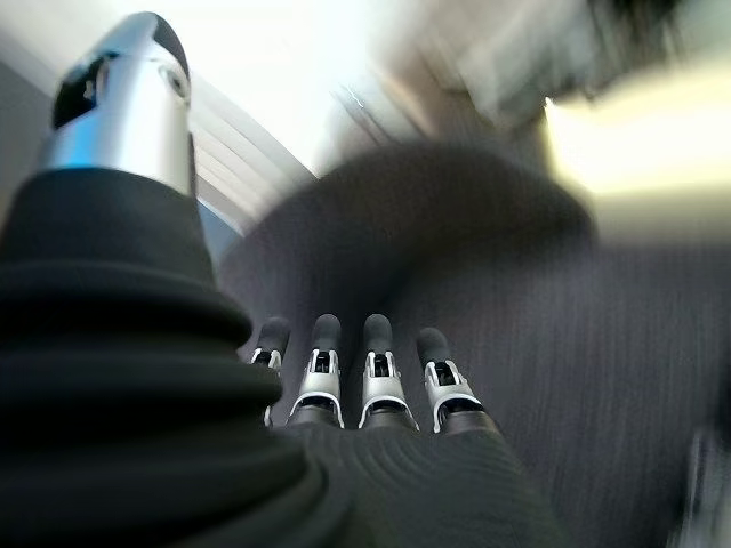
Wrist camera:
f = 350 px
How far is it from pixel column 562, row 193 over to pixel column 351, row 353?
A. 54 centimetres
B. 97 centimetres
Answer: A
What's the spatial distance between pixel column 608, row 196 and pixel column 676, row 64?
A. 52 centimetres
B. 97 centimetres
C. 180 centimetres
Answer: B
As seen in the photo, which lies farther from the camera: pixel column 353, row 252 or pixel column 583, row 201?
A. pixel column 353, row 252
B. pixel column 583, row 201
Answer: A
